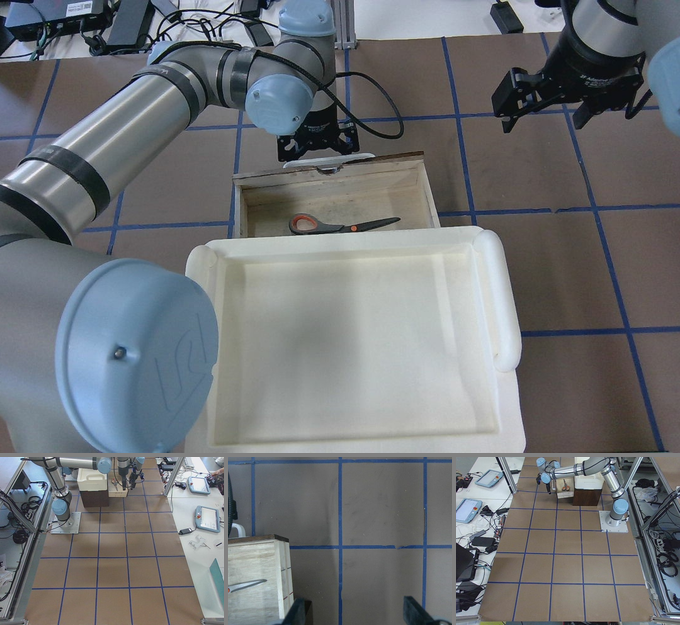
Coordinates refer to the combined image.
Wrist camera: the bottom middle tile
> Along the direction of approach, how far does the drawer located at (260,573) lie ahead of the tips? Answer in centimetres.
17.8cm or so.
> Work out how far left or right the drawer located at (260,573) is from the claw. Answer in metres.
0.184m left or so.
